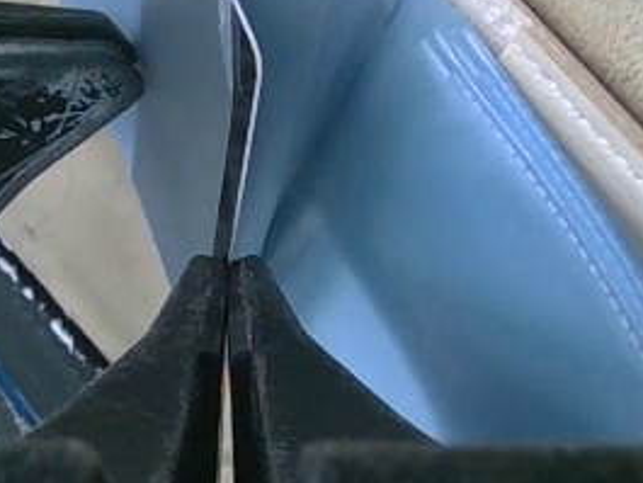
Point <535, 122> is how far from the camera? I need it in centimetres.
Approximately 11.8 cm
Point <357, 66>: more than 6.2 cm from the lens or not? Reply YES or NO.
YES
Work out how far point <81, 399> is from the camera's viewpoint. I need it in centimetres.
Approximately 9.0 cm
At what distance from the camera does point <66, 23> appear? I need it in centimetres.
Approximately 16.6 cm
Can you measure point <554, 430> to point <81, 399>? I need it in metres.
Approximately 0.069 m
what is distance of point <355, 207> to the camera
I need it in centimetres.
Approximately 15.1 cm
